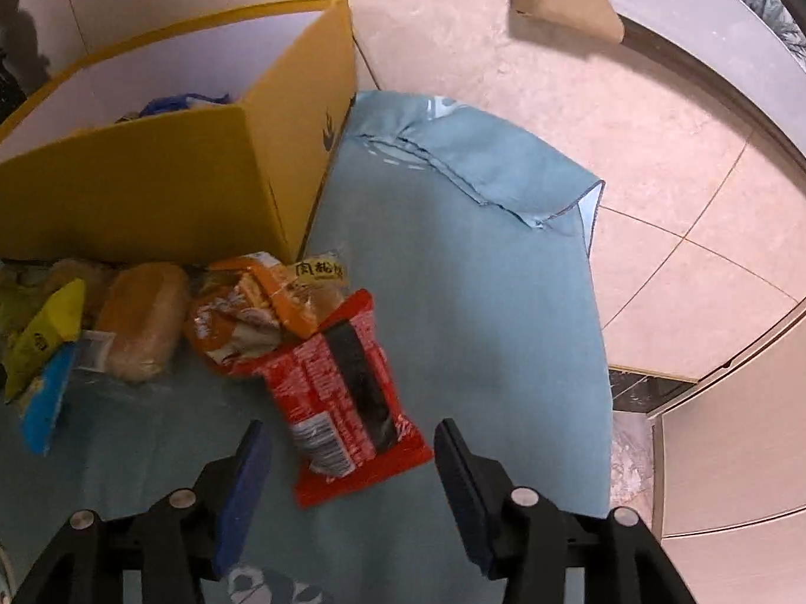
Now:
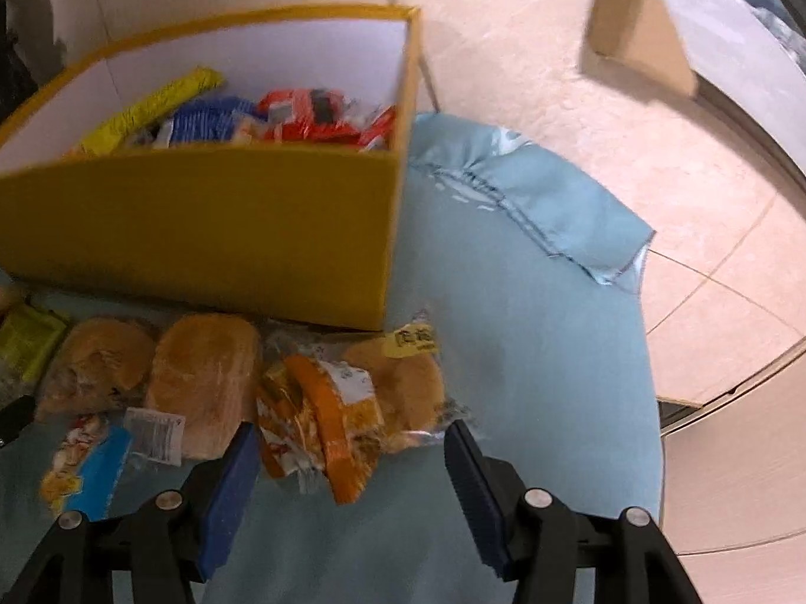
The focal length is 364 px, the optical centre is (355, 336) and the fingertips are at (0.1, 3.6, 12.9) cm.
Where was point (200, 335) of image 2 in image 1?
[139, 277]
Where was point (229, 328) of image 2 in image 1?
[161, 269]
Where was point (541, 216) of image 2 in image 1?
[470, 169]
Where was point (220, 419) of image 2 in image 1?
[142, 333]
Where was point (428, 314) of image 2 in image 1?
[337, 253]
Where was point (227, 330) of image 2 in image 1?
[159, 270]
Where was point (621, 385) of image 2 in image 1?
[554, 322]
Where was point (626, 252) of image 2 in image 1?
[566, 199]
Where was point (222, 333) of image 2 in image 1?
[155, 273]
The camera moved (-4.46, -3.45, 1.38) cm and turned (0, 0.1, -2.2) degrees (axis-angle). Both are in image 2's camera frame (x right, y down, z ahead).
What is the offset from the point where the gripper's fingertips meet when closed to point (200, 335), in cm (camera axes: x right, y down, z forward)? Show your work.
In image 1: (139, 277)
Lens distortion: too large to triangulate
Depth: about 15.6 cm
Right of the camera: about -7.1 cm
Down from the camera: about 0.0 cm
Offset = (right, down, depth) - fingertips = (-7.1, 0.0, 15.6) - (0.1, 3.6, 12.9) = (-7.2, -3.6, 2.7) cm
Between the fingers? no
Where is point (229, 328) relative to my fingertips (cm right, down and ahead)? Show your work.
In image 1: (161, 269)
Lens distortion: too large to triangulate
Depth: about 16.1 cm
Right of the camera: about -5.8 cm
Down from the camera: about -0.3 cm
Offset = (right, down, depth) - fingertips = (-5.8, -0.3, 16.1) - (0.1, 3.6, 12.9) = (-5.9, -3.9, 3.2) cm
Between the fingers? no
